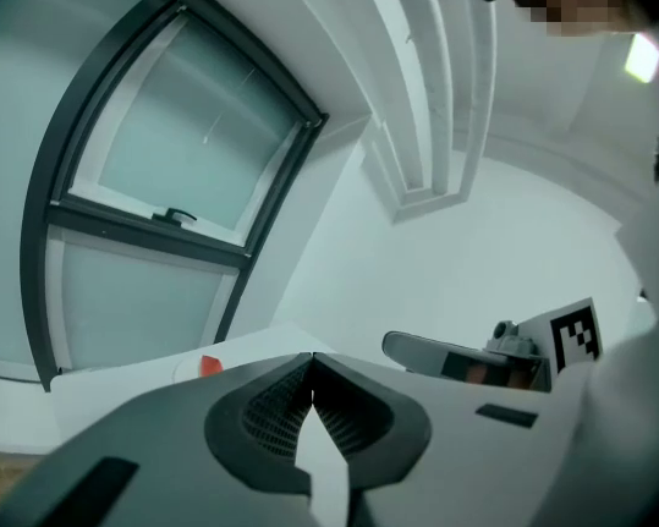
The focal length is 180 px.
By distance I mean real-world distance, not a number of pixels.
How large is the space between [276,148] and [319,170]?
0.830ft

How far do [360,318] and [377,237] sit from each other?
0.687 metres

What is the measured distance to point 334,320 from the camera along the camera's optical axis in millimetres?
1378

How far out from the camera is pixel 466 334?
1.150 meters

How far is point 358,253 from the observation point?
1279 mm

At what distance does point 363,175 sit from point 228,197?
701mm

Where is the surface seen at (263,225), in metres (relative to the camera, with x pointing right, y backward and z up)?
(-0.322, -0.856, 0.187)

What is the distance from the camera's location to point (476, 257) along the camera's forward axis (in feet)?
4.002

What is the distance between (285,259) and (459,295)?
126.6 centimetres

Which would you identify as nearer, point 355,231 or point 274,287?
point 274,287

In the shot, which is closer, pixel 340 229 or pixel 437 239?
pixel 340 229

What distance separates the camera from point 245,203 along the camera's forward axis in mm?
804

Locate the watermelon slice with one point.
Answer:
(212, 367)

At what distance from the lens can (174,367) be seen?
0.927 ft

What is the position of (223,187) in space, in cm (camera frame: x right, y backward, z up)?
(-45.6, -68.6, 33.2)

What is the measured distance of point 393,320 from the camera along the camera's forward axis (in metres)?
1.415

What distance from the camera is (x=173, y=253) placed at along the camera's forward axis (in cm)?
58.1

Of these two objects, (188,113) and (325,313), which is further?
(325,313)
